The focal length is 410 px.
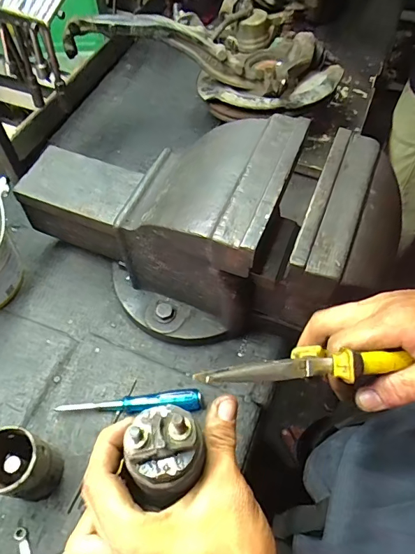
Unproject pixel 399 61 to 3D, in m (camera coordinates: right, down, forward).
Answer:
(0.480, -0.539, 1.031)

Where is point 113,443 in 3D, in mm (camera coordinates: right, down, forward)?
(-60, 106, 261)

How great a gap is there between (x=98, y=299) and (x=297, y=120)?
40.3cm

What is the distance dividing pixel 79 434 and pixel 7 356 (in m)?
0.17

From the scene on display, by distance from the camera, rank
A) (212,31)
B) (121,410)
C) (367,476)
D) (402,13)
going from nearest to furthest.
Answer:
1. (367,476)
2. (121,410)
3. (212,31)
4. (402,13)

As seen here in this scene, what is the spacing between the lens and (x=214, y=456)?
0.27 m

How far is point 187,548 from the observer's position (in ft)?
0.75

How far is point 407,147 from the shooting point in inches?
40.72

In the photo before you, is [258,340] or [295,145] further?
[258,340]

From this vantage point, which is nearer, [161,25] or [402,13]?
[161,25]

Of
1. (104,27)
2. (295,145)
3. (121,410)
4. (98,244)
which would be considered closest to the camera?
(295,145)

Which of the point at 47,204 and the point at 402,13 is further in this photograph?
the point at 402,13

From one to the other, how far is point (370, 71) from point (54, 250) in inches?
30.64

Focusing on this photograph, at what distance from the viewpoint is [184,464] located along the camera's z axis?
24.4cm

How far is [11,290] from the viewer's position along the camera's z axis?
2.150ft

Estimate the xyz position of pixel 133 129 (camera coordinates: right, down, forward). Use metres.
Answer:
(-0.157, -0.316, 0.880)

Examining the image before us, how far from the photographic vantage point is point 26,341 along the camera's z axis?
2.058 ft

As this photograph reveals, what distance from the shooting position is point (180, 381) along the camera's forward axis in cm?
59.6

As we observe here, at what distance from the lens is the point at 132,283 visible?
0.63 metres

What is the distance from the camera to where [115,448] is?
0.853ft

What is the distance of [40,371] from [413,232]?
114.2 centimetres

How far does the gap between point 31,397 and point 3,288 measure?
0.17m

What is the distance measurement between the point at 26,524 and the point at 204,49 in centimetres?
77.3
